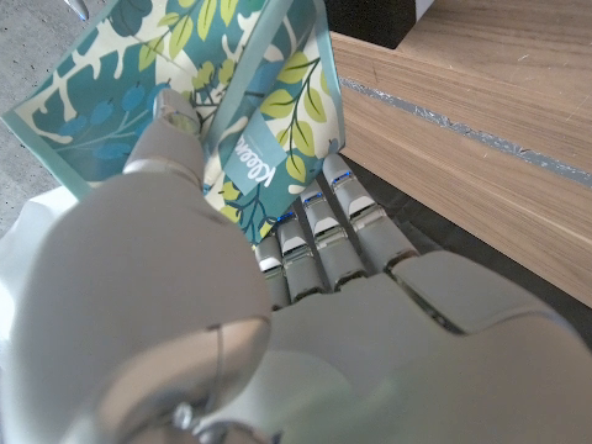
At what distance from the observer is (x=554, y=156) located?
257 mm

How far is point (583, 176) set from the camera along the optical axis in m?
0.249

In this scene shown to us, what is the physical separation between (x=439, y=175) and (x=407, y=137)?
0.079 metres

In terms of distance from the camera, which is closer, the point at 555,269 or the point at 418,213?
the point at 555,269

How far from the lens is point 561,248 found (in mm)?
347

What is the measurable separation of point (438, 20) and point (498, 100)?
0.088 metres

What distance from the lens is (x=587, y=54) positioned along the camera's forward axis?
18.2 cm

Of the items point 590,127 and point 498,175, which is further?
point 498,175

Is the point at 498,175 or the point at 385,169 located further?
the point at 385,169

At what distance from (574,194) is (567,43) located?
0.507ft

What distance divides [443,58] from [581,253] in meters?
0.279

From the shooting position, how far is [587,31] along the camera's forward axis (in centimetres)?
17.4

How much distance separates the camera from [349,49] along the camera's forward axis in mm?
374

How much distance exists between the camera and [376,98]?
0.411m

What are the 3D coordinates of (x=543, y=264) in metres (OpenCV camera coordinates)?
(0.376, 0.060, 0.408)

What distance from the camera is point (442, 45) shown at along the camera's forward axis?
0.261 meters

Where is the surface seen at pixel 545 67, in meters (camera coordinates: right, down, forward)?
(0.190, -0.108, 0.207)
